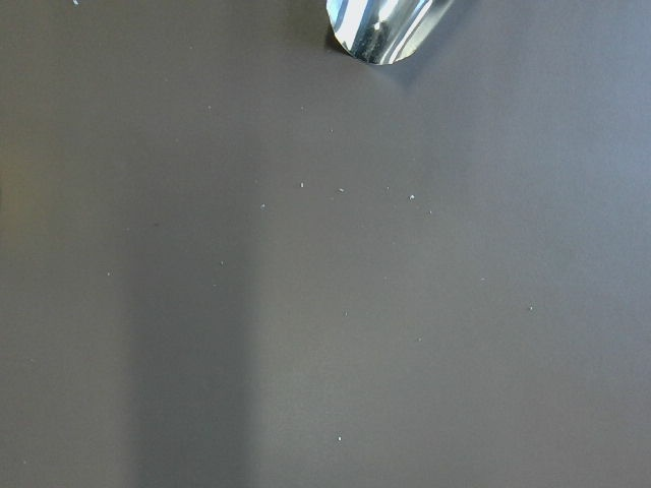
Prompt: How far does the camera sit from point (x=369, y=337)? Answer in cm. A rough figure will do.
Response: roughly 35 centimeters

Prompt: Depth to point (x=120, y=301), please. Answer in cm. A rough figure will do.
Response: roughly 34 centimeters

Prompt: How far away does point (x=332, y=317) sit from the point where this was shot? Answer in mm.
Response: roughly 348 millimeters

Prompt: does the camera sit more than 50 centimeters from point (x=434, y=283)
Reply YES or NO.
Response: NO

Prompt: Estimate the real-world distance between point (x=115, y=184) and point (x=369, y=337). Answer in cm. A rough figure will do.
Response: roughly 22 centimeters

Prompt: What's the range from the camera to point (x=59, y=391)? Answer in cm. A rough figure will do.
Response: roughly 35 centimeters

